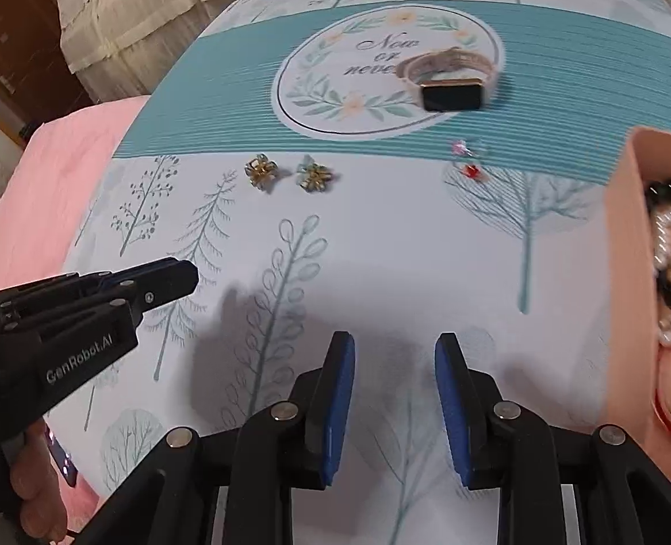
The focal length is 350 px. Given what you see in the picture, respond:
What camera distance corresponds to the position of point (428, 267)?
0.18 meters

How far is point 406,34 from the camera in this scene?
0.871 feet

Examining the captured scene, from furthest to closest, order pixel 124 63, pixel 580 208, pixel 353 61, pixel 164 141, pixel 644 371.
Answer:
pixel 124 63
pixel 164 141
pixel 353 61
pixel 580 208
pixel 644 371

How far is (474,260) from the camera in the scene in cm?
17.2

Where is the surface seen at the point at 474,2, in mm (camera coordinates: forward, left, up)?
(263, -131, 279)

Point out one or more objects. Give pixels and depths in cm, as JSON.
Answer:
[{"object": "peach box", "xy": [631, 267], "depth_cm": 11.5}]

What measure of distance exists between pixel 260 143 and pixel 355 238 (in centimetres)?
12.6

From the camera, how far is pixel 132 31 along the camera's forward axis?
1090 mm

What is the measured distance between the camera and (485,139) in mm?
197

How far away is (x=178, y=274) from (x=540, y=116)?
245mm

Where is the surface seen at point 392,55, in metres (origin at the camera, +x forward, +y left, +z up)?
(0.258, -0.042, 0.186)

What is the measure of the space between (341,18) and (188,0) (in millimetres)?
1034

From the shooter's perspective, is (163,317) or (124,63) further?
(124,63)

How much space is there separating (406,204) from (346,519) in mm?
176

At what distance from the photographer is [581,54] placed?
19.8cm

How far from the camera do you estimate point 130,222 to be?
29.2 centimetres

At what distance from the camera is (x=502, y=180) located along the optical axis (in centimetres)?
18.3

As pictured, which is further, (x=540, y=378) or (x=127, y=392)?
(x=127, y=392)
